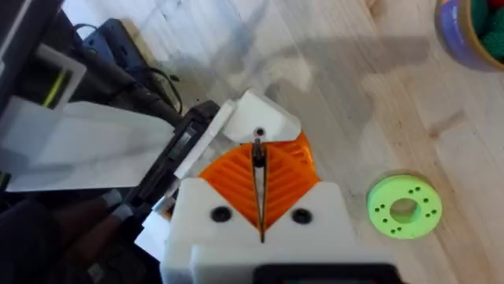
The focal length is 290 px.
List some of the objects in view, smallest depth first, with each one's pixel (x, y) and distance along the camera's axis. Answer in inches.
- purple round container: [454, 28], 10.8 in
- lime green plastic ring: [427, 213], 14.6 in
- black power strip: [111, 41], 15.8 in

